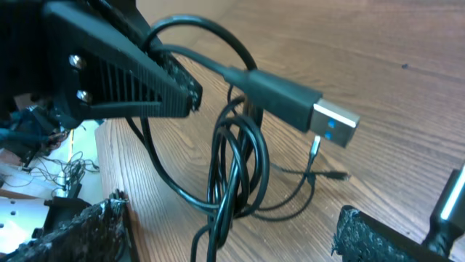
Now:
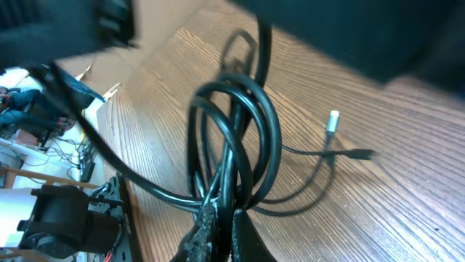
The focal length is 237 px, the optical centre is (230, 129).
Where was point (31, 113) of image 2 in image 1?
[19, 131]
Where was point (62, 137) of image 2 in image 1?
[48, 157]
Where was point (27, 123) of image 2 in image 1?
[14, 141]
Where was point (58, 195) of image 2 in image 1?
[67, 206]
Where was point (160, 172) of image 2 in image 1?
[160, 189]
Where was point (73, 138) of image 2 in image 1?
[60, 158]
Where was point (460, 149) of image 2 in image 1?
[424, 165]
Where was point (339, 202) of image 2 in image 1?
[327, 212]
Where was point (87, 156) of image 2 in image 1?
[74, 177]
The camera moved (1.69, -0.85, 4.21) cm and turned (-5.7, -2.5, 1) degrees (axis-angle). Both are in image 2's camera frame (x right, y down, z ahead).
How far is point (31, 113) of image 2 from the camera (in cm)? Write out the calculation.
Same point in image 1: (19, 131)
Lens distortion: small
Without the rotation = (19, 131) rotated by (5.7, 2.5, -1) degrees = (36, 111)
Disparity in x = 36 - 31 = 5 px, too small to triangulate
Depth ≈ 306.5 cm
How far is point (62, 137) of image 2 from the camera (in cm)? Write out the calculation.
Same point in image 1: (48, 157)
Lens distortion: small
Without the rotation = (48, 157) rotated by (5.7, 2.5, -1) degrees = (65, 136)
Disparity in x = 65 - 62 = 3 px, too small to triangulate
Depth ≈ 309.5 cm
